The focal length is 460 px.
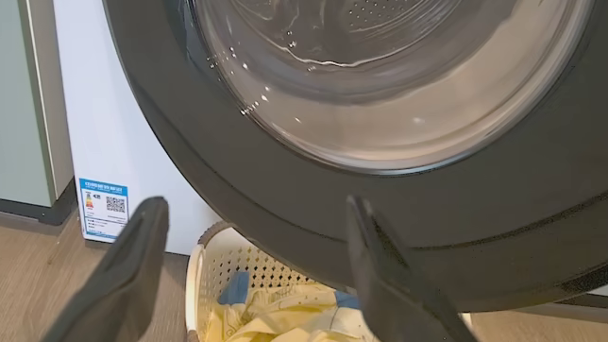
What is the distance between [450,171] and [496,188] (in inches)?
1.31

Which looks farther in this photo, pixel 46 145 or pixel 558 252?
pixel 46 145

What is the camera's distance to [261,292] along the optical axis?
61.7cm

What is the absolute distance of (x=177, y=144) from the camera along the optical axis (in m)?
0.476

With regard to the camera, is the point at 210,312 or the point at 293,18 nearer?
the point at 293,18

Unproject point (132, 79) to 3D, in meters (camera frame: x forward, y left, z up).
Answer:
(0.456, 0.176, 0.093)

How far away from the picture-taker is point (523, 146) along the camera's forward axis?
0.963 ft

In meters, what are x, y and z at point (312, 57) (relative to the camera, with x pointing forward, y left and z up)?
(0.489, -0.009, 0.121)

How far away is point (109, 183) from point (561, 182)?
0.514 meters

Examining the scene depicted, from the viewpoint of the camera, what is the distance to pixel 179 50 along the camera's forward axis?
444 millimetres

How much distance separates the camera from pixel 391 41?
0.479 meters

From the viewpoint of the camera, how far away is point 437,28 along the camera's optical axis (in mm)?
467

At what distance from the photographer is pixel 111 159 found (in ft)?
1.864

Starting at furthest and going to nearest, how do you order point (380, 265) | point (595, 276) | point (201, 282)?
point (201, 282), point (595, 276), point (380, 265)

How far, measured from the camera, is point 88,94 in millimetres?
508

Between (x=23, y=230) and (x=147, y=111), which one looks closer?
(x=147, y=111)

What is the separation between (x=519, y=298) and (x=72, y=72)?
18.67 inches

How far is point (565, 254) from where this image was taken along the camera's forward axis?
28.0 centimetres

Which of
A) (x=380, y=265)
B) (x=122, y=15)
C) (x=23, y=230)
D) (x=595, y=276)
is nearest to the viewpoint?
(x=380, y=265)

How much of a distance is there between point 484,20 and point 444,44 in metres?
0.043

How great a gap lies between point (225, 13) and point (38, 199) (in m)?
0.395

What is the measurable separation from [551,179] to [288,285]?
0.423 meters

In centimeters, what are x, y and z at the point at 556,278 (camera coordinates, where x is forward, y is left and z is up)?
(28.6, -14.6, -6.2)
